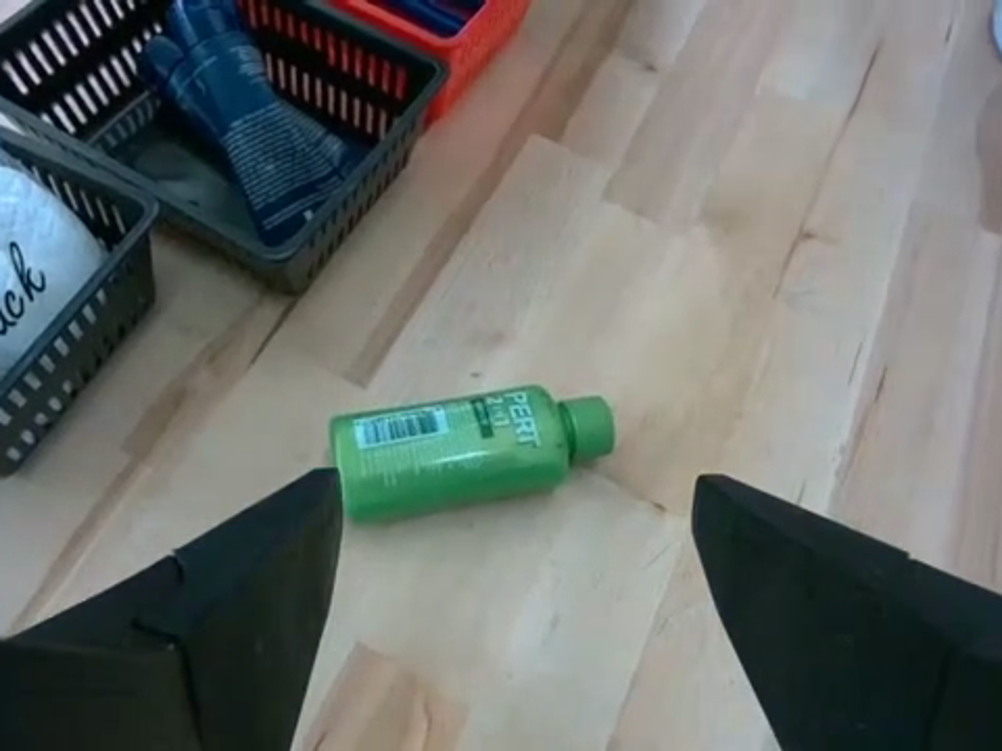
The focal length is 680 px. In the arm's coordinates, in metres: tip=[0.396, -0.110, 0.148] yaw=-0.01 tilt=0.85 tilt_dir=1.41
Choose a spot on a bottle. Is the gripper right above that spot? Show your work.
Bottle: pixel (487, 447)
Spot straight below the gripper: (424, 622)
Offset right in the picture ≈ 0.016 m
Offset up in the picture ≈ 0.052 m
Picture right, in the arm's axes = (cos(yaw), sin(yaw)) = (cos(-0.01), sin(-0.01)) = (1.000, -0.010)
Picture up, in the arm's axes = (-sin(yaw), cos(yaw)) = (0.010, 1.000)
Move = offset right × picture right + offset up × picture up = 0.016 × (1.000, -0.010) + 0.052 × (0.010, 1.000) = (0.017, 0.052) m
Goal = tip + move = (0.396, -0.110) + (0.017, 0.052) = (0.413, -0.058) m
Length of the move = √(0.017² + 0.052²) = 0.055 m
Lined up (within 0.02 m)? 0.055 ≥ 0.02, so no
